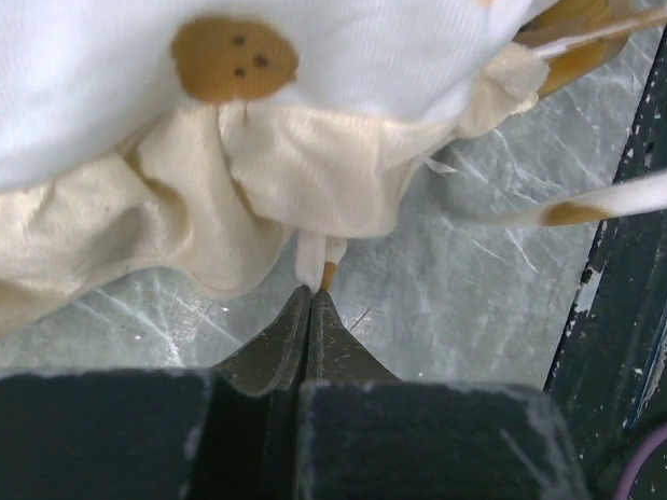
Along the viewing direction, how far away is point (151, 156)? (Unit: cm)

It's 12.5 centimetres away.

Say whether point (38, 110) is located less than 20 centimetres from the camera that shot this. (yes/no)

Yes.

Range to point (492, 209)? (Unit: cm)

Its depth is about 26.2 centimetres.

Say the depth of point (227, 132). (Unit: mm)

Close to 126 millimetres.

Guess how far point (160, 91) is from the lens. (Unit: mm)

Roughly 106 millimetres.

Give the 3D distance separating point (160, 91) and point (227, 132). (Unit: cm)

They're about 2.4 centimetres apart.

